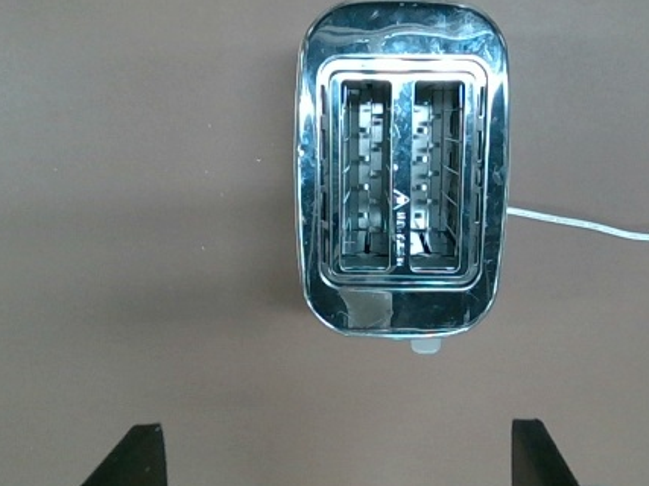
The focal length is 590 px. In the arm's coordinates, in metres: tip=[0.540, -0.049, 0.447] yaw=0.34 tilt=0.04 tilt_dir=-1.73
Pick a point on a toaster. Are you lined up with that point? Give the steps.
Toaster: at (405, 161)
Where the gripper would land: (368, 228)
Offset right in the picture ≈ 0.029 m
Offset up in the picture ≈ 0.059 m
Picture right, in the arm's axes = (cos(yaw), sin(yaw)) = (cos(0.34), sin(0.34)) = (0.943, 0.333)
Picture up, in the arm's axes = (-sin(yaw), cos(yaw)) = (-0.333, 0.943)
Move = offset right * picture right + offset up * picture up = 0.029 * (0.943, 0.333) + 0.059 * (-0.333, 0.943) = (0.008, 0.065) m
New position = tip + move = (0.540, -0.049) + (0.008, 0.065) = (0.548, 0.016) m
Distance to move = sqrt(0.008^2 + 0.065^2) = 0.065 m
Lined up (within 0.02 m)? 0.065 >= 0.02, so no
